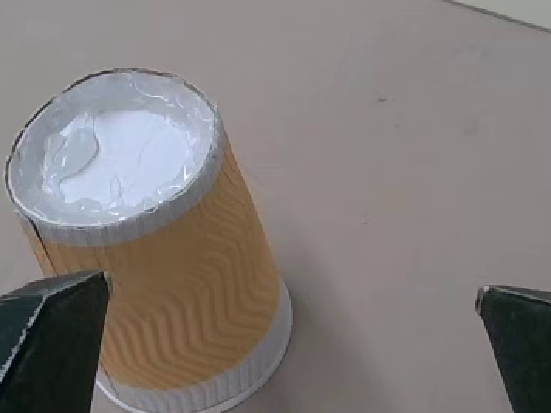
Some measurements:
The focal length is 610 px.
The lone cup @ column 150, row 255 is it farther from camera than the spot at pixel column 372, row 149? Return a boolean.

False

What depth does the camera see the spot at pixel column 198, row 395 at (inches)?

Close to 7.0 in.

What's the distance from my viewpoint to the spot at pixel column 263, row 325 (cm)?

Its depth is about 18.2 cm.

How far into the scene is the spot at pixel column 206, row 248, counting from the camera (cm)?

It's about 15.2 cm away.

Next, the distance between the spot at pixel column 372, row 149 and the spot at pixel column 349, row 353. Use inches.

The distance is about 3.9 in.

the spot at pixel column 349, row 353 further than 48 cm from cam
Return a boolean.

False

